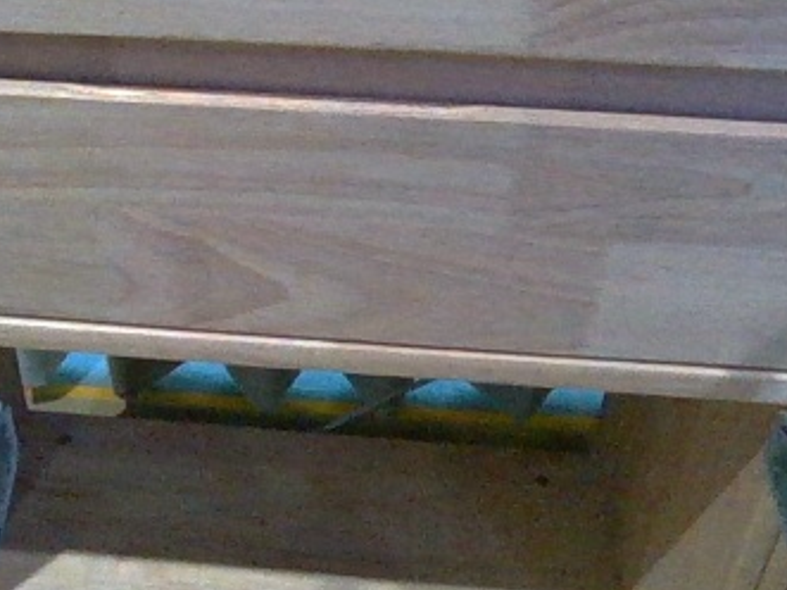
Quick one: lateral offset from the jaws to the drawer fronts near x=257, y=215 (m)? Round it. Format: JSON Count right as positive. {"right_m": -0.03}
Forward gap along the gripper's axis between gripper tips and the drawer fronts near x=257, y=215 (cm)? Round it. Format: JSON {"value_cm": 32}
